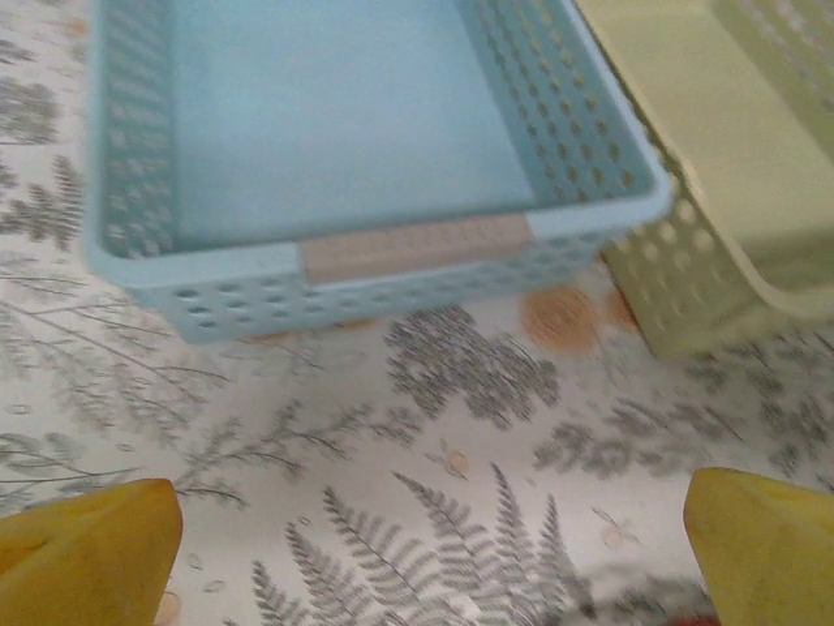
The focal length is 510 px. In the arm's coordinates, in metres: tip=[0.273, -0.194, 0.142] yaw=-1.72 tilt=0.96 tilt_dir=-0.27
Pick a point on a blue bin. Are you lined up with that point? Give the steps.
Blue bin: pixel (378, 248)
Spot straight below the gripper: (380, 547)
Offset right in the picture ≈ -0.010 m
Offset up in the picture ≈ 0.085 m
Picture right, in the arm's axes = (cos(yaw), sin(yaw)) = (cos(-1.72), sin(-1.72)) = (-0.149, -0.989)
Picture up, in the arm's axes = (-sin(yaw), cos(yaw)) = (0.989, -0.149)
Move = offset right × picture right + offset up × picture up = -0.010 × (-0.149, -0.989) + 0.085 × (0.989, -0.149) = (0.086, -0.003) m
New position = tip + move = (0.273, -0.194) + (0.086, -0.003) = (0.359, -0.197) m
Length of the move = √(0.086² + (-0.003)²) = 0.086 m
Lined up (within 0.02 m)? 0.086 ≥ 0.02, so no
